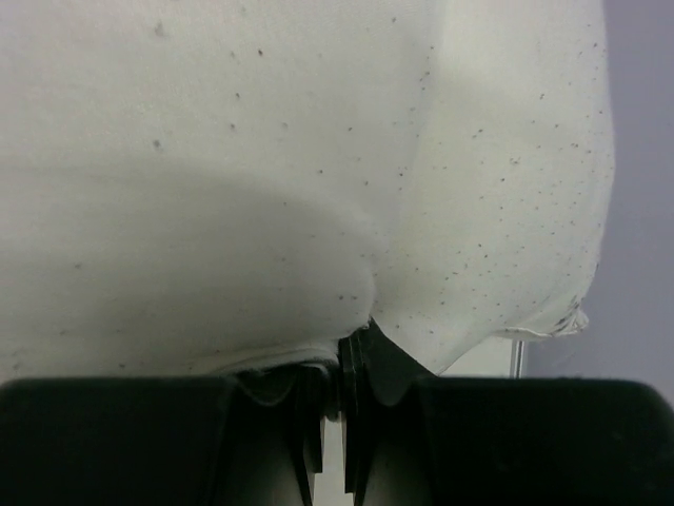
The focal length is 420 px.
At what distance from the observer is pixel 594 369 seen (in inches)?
15.65

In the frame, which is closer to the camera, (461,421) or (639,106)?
(461,421)

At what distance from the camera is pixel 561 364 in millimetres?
422

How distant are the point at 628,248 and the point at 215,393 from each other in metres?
0.461

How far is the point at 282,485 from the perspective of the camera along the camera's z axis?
65 mm

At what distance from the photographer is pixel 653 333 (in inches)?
14.24

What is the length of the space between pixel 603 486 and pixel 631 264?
443 millimetres

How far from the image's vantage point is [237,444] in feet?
0.128

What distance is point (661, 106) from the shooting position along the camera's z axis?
0.390 metres

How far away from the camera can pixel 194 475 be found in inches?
1.15

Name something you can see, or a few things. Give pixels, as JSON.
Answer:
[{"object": "white pillow", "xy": [317, 179]}]

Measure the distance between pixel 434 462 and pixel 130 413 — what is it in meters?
0.026

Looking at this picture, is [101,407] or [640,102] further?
[640,102]

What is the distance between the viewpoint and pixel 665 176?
0.376 meters

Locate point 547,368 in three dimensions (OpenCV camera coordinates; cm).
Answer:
(21.8, 12.0, 42.2)

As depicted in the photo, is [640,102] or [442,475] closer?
[442,475]

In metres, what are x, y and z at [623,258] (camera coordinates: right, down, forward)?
(0.278, 0.007, 0.394)
